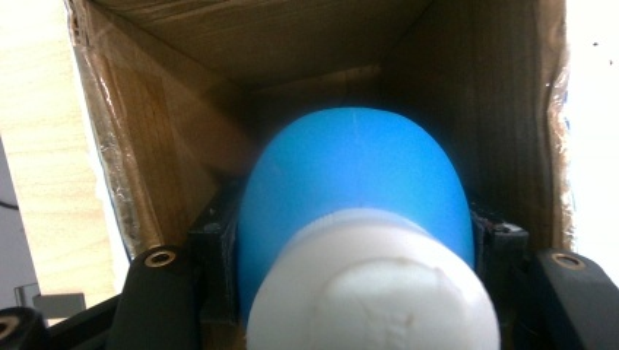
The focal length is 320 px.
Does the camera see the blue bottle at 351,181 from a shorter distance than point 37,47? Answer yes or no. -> yes
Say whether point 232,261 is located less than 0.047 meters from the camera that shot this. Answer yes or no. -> no
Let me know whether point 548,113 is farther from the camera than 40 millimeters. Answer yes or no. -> yes
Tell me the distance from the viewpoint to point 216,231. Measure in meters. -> about 0.072 meters
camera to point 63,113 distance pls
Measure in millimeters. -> about 247 millimeters
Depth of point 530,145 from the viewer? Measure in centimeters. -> about 7.4 centimeters
